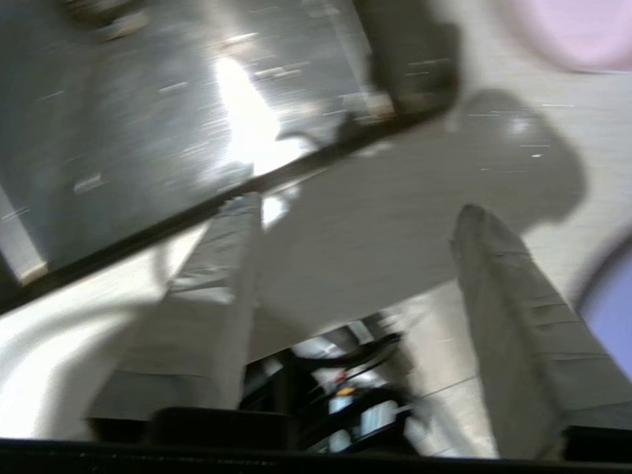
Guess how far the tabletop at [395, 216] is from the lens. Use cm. About 27.1 cm.
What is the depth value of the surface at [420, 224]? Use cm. About 27.1 cm.
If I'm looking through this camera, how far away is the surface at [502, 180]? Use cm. About 26.4 cm.
